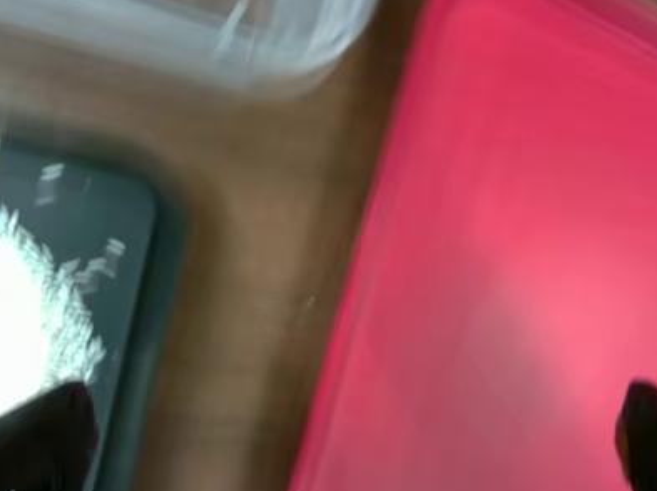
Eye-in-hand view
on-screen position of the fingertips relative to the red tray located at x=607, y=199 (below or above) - below
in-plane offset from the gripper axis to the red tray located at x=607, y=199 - 13 centimetres to the right and 4 centimetres down
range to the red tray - 28 centimetres
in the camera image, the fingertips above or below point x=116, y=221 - below
